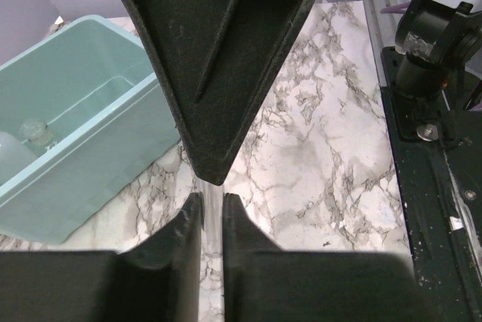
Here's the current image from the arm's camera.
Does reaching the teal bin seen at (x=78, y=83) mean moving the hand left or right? left
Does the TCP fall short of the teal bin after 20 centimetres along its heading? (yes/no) yes
